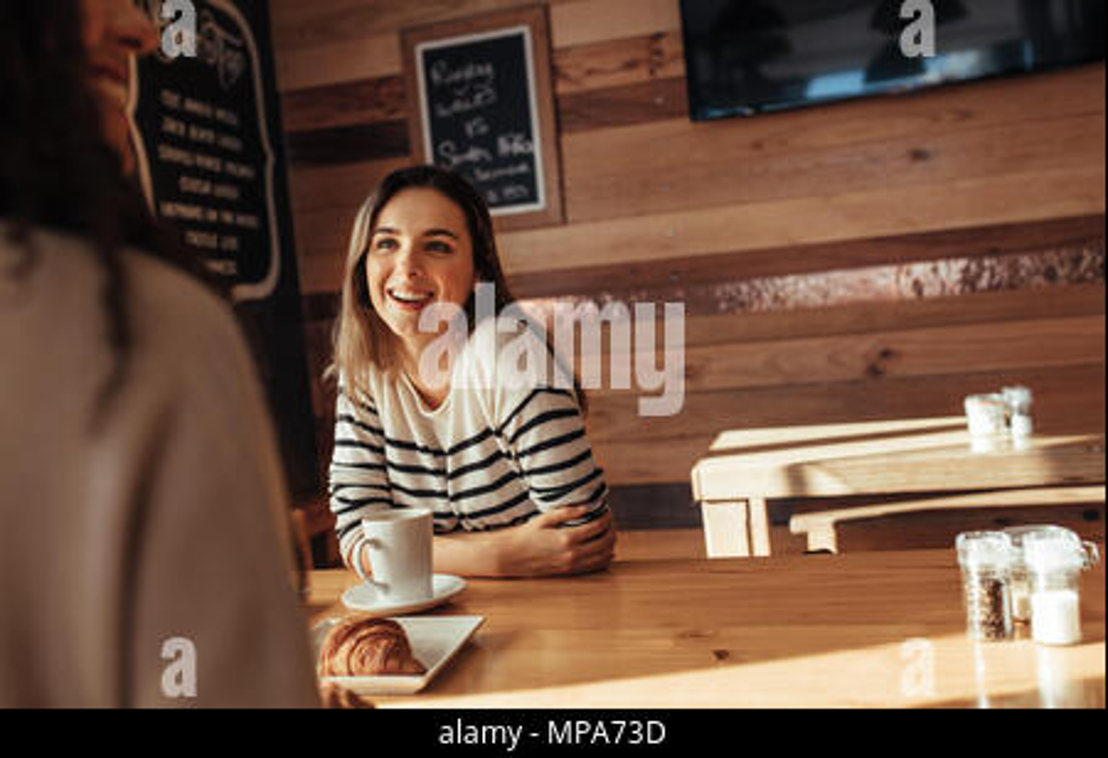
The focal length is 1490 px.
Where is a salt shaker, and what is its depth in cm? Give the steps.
Location: (1057, 584)
Edges: (1057, 532), (1057, 643)
Apparent size = 643 - 532 = 111 px
True size ≈ 10.6 cm
Depth = focal length × true size / apparent size = 1490 × 10.6 / 111 = 142.3 cm
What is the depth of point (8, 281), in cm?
95.2
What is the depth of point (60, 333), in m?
0.95
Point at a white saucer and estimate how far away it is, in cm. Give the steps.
Location: (402, 606)
Edges: (343, 604), (464, 586)
Apparent size = √((464 - 343)² + (604 - 586)²) = 122 px
True size ≈ 14.5 cm
Depth = focal length × true size / apparent size = 1490 × 14.5 / 122 = 177.1 cm
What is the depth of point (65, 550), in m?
0.96
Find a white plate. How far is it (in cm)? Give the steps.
Location: (424, 650)
Edges: (321, 678), (483, 621)
Apparent size = √((483 - 321)² + (678 - 621)²) = 172 px
True size ≈ 17.9 cm
Depth = focal length × true size / apparent size = 1490 × 17.9 / 172 = 155.1 cm
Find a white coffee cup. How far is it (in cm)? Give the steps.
Location: (400, 554)
Edges: (397, 508), (405, 601)
Apparent size = √((405 - 397)² + (601 - 508)²) = 93 px
True size ≈ 10.9 cm
Depth = focal length × true size / apparent size = 1490 × 10.9 / 93 = 174.6 cm
